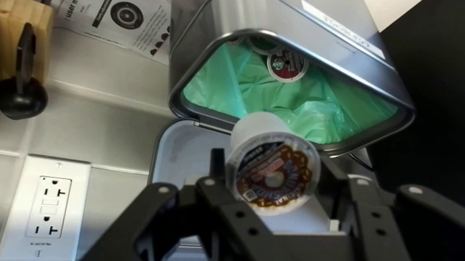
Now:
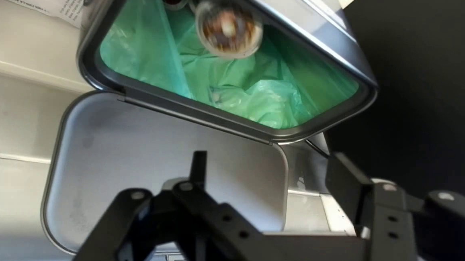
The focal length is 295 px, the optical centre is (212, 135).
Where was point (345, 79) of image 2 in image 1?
[385, 102]
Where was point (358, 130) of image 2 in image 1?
[400, 144]
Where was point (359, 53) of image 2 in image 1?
[398, 80]
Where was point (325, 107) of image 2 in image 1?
[367, 125]
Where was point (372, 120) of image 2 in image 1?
[413, 135]
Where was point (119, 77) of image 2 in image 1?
[195, 108]
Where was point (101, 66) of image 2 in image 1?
[184, 101]
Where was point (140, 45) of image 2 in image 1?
[209, 80]
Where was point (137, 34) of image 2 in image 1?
[208, 72]
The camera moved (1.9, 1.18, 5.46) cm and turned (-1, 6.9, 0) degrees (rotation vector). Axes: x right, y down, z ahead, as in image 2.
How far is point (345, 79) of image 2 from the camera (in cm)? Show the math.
Same point in image 1: (385, 102)
Lens distortion: small
Without the rotation = (385, 102) rotated by (1, -6.9, 0) degrees = (340, 99)
Disparity in y = 99 - 79 = 20 px
Pixels from centre = 99 - 135 = -36 px
Depth = (focal length * move down - pixels from centre * move ahead) / disparity = (295 * 1.18 - (-36) * 5.46) / 20 = (348.1 - (-196.56)) / 20 = 544.66 / 20 = 27.2 cm
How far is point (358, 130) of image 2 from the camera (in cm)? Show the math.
Same point in image 1: (400, 144)
Lens distortion: small
Without the rotation = (400, 144) rotated by (1, -6.9, 0) degrees = (353, 138)
Disparity in y = 138 - 130 = 8 px, too small to triangulate
Estimated depth: about 38.9 cm
